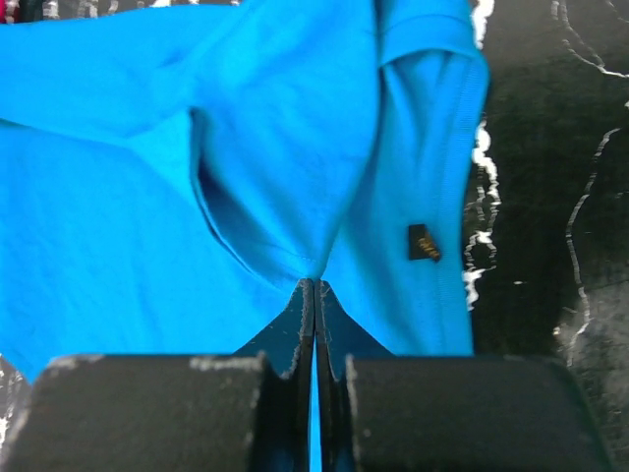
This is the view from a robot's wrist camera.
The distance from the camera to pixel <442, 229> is 0.178 metres.
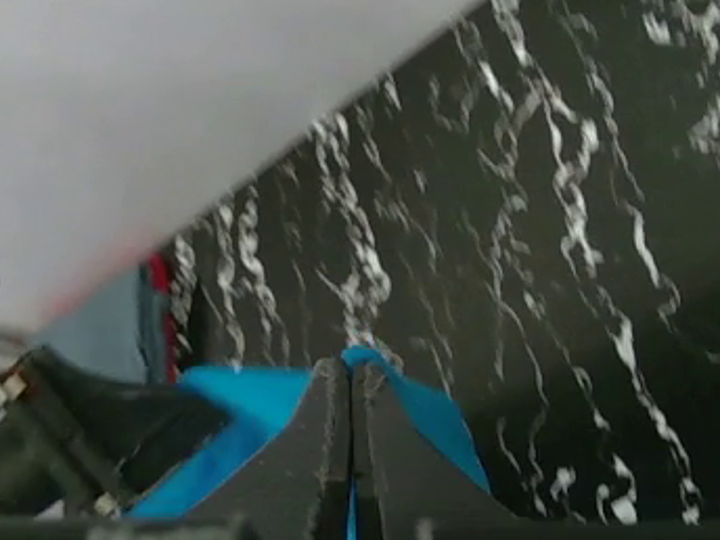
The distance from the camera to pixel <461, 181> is 0.687 metres.
